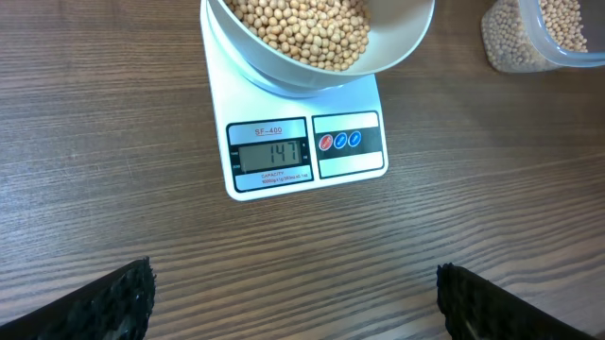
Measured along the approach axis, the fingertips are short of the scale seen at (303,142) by 176 mm.
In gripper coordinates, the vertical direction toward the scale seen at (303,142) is down.
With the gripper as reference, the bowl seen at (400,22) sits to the right.
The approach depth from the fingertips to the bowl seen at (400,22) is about 197 mm.
